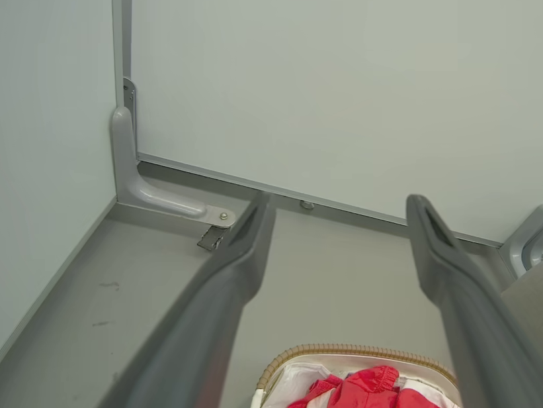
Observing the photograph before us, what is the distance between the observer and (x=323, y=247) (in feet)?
2.478

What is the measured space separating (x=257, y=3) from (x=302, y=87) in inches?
6.08

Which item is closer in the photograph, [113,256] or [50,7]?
[50,7]

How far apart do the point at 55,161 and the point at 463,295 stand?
0.473 metres

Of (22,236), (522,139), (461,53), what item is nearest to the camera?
(22,236)

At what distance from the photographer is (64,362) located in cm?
50.4

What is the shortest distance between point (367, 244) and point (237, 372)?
427 mm

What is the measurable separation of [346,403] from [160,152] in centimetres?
58.3

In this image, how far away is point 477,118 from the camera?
1.880ft

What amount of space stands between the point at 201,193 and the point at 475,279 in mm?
764

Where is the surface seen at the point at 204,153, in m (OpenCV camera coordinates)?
(-0.137, -0.108, 0.714)

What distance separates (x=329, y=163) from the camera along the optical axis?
0.687m

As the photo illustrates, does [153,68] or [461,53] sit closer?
[461,53]

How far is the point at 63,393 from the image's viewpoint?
47.8 cm

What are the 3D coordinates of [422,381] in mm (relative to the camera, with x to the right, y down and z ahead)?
(215, 256, 441)

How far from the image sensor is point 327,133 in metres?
0.642

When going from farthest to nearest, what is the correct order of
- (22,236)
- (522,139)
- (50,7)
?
(522,139)
(22,236)
(50,7)

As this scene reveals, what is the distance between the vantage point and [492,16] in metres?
0.453

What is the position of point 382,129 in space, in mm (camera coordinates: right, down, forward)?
(226, -152, 618)

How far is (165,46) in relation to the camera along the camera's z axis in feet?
1.878

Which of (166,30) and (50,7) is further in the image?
(166,30)

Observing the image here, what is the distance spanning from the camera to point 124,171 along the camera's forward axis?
1.937 feet

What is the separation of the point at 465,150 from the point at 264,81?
43.9 centimetres
